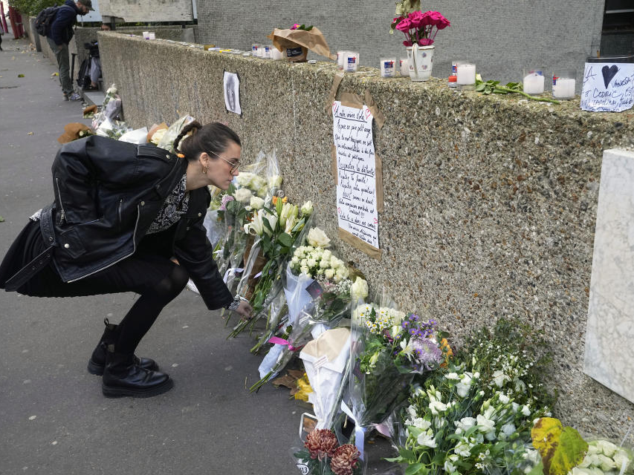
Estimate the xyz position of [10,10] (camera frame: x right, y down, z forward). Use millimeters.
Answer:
(-18713, -13887, 38461)

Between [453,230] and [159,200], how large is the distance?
1.29 meters

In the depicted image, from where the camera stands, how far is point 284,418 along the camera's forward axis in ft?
9.76

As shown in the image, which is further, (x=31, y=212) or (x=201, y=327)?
(x=31, y=212)

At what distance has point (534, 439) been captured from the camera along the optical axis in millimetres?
2001

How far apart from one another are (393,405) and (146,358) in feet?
4.93

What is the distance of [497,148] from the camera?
222cm

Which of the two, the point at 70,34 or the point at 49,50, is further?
the point at 49,50

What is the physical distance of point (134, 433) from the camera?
2.90m

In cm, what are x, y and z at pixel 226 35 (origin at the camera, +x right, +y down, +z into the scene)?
(-134, -299, 936)

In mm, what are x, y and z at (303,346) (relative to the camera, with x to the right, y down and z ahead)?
(-65, 535, 3089)

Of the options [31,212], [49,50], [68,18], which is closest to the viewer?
[31,212]

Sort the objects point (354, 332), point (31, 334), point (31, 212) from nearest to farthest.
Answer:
point (354, 332)
point (31, 334)
point (31, 212)

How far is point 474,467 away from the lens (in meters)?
2.08

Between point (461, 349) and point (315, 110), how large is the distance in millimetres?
1601

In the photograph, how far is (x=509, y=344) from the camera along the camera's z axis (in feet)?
7.58

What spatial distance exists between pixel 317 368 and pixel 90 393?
1274mm

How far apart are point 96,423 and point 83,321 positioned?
48.1 inches

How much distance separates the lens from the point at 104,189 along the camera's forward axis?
109 inches

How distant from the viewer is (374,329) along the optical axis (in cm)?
266

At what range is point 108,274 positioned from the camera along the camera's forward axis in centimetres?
294

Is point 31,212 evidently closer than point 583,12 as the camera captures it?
Yes

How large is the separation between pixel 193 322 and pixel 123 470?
56.0 inches
